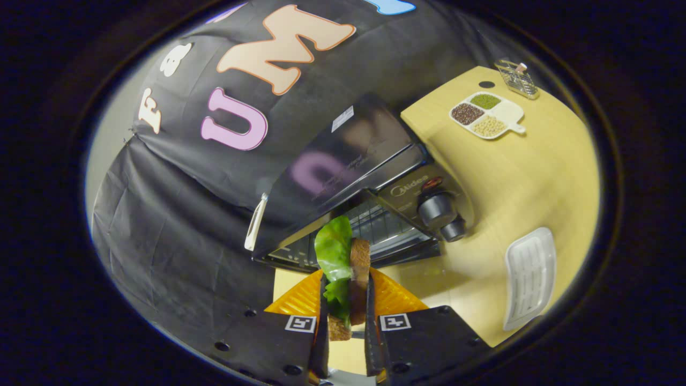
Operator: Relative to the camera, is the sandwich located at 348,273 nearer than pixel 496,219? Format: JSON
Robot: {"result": true}
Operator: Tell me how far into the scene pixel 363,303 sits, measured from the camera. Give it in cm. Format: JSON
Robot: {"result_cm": 10}
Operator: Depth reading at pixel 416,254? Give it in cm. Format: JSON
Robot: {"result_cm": 24}
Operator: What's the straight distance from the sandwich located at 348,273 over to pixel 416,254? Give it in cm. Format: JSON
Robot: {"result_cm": 16}
